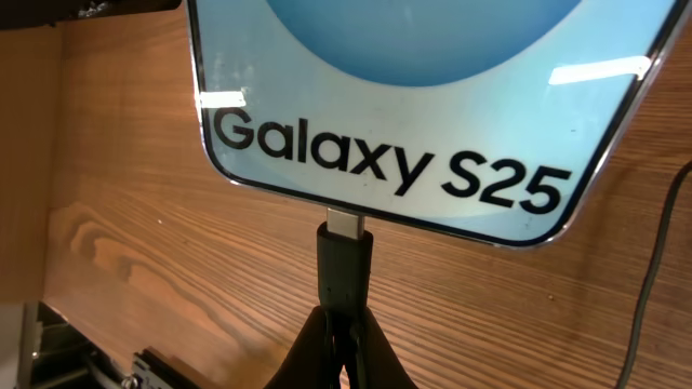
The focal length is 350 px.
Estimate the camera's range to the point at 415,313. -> About 30.9 centimeters
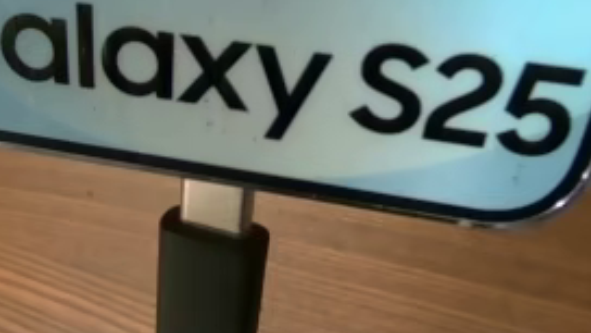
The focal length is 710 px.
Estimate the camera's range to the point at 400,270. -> About 30.7 centimeters
